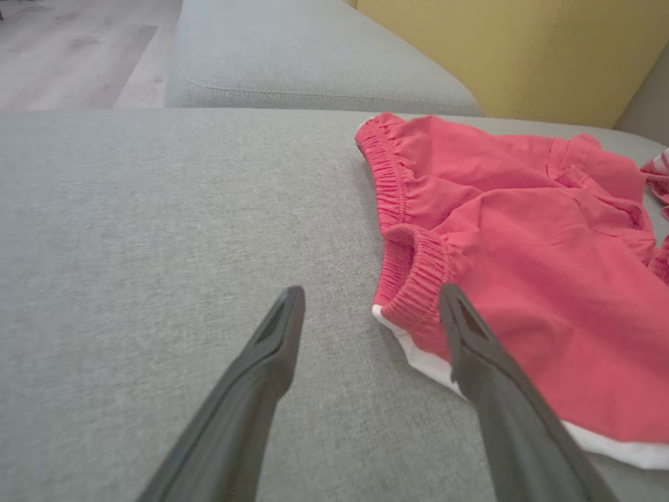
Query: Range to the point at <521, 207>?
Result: approx. 21.1 centimeters
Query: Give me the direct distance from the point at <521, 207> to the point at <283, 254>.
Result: approx. 15.3 centimeters
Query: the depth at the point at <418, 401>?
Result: approx. 14.5 centimeters
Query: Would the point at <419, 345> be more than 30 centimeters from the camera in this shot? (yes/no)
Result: no
